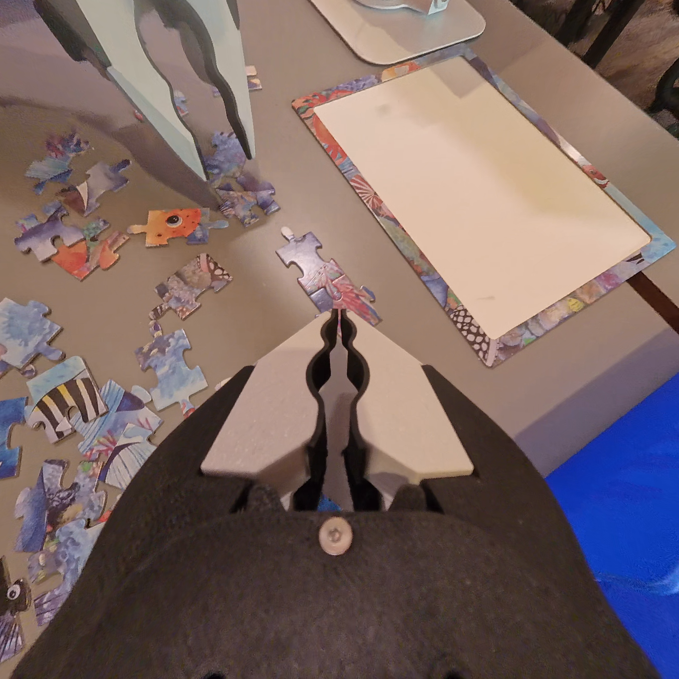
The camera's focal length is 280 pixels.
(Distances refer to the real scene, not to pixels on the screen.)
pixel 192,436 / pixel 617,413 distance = 26.5 cm
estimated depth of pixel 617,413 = 19.9 cm
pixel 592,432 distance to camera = 19.4 cm
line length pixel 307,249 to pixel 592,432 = 24.1 cm
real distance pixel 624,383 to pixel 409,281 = 17.0 cm
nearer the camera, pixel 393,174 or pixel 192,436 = Pixel 192,436
